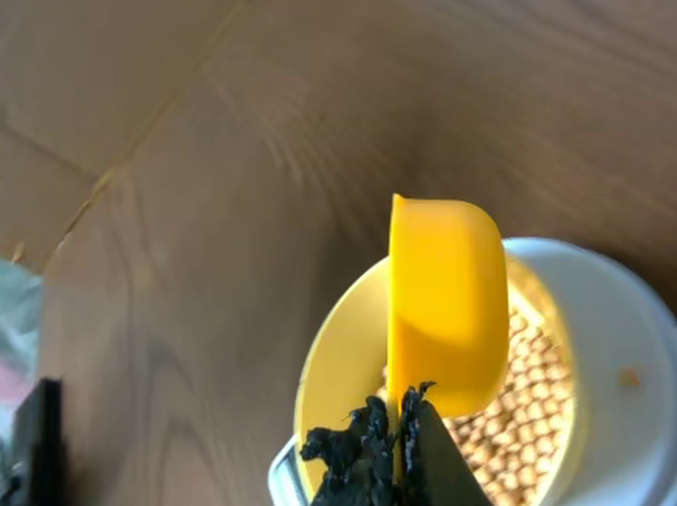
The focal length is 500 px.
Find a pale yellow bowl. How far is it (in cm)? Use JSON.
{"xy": [346, 359], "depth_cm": 22.8}
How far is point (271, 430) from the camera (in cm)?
34.2
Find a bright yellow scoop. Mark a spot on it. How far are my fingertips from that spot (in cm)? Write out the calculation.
Where the fingertips would meet: pixel (379, 449), depth ~ 9.5 cm
Bright yellow scoop: pixel (450, 313), depth ~ 12.7 cm
Forward = object depth - fingertip depth = 12.7 - 9.5 = 3.2 cm
Right of the fingertips ~ 1.8 cm
Down from the fingertips ~ -2.3 cm
Straight-line distance = sqrt(forward**2 + right**2 + down**2) = sqrt(3.2**2 + 1.8**2 + (-2.3)**2) = 4.3 cm
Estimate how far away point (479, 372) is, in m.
0.127
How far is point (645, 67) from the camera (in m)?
0.280
